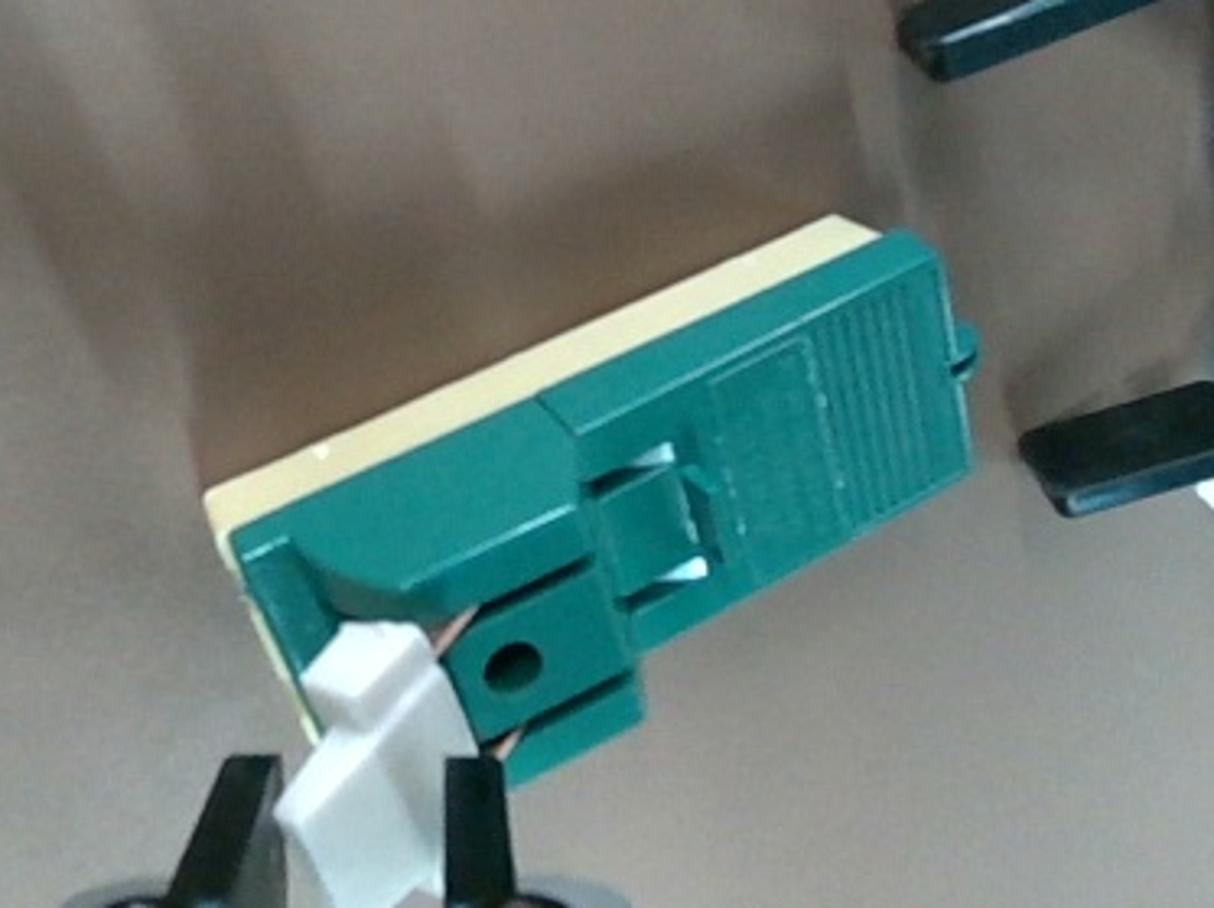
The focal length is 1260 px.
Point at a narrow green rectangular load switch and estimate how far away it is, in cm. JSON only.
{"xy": [652, 463], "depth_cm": 19.2}
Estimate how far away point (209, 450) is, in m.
0.20
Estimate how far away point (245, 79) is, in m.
0.18
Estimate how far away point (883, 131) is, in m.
0.21
